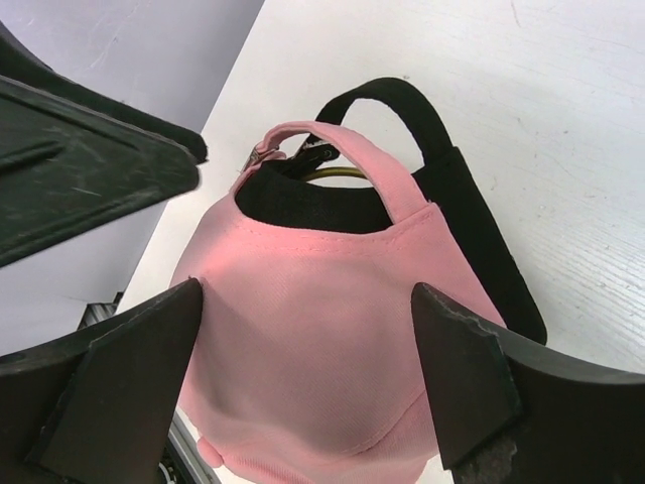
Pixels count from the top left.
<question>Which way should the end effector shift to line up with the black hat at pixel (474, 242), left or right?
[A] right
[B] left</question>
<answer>[A]</answer>
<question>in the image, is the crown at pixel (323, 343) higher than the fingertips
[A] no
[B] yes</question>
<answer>[A]</answer>
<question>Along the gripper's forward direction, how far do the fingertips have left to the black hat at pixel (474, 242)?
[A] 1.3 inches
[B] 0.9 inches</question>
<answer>[B]</answer>
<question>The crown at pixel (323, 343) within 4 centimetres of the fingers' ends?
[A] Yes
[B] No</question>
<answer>[A]</answer>
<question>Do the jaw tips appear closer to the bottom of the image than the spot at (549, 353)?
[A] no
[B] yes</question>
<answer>[A]</answer>
